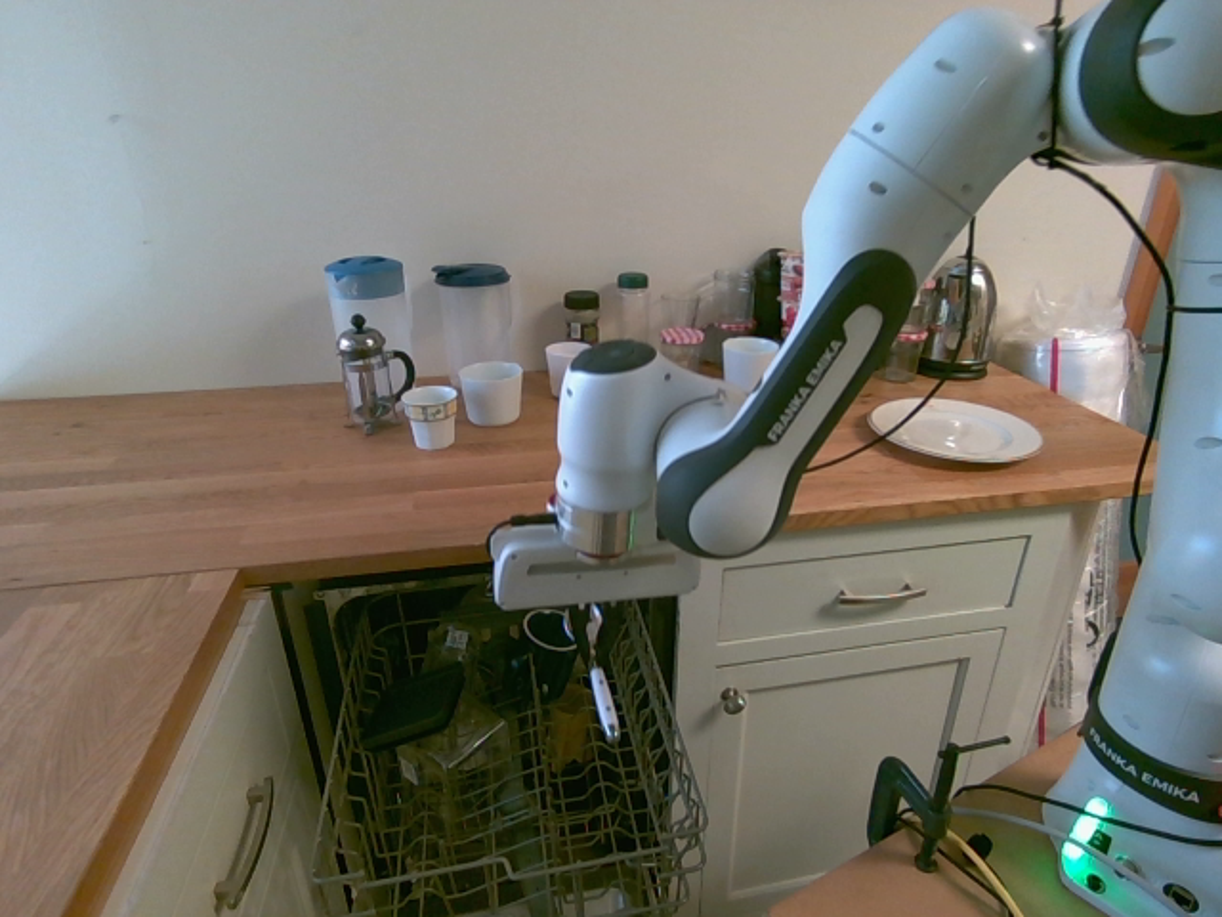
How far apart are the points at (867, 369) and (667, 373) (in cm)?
16.3
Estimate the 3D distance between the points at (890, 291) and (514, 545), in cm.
37.9
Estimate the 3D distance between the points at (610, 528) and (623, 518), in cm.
1.4
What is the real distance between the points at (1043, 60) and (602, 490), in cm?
43.1
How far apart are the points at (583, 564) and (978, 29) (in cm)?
51.1
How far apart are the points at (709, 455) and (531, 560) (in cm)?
22.9
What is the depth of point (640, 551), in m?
0.711
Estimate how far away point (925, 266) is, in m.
0.538
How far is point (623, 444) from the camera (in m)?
0.628
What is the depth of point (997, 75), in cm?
48.5
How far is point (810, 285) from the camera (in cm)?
53.8
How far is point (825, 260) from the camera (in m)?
0.532
